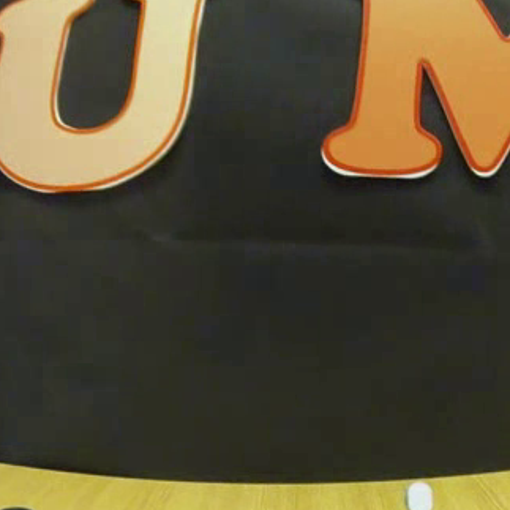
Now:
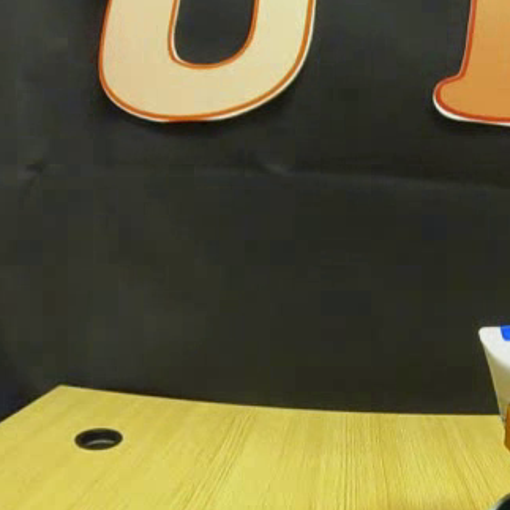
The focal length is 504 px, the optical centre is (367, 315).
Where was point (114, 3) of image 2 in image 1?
[2, 63]
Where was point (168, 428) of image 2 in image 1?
[81, 506]
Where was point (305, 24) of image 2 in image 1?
[186, 78]
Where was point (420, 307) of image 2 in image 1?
[327, 378]
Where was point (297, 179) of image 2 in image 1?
[184, 247]
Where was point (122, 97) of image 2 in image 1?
[10, 166]
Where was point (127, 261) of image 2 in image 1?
[24, 338]
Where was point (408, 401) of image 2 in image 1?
[323, 474]
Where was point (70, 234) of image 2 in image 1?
out of view
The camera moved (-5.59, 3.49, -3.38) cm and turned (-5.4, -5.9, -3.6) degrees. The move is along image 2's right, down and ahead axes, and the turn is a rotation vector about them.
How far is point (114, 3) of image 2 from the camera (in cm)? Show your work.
In image 1: (2, 63)
Lens distortion: too large to triangulate
Depth ≈ 47.1 cm
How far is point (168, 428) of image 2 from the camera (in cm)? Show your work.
In image 1: (81, 506)
Lens distortion: too large to triangulate
Depth ≈ 55.8 cm
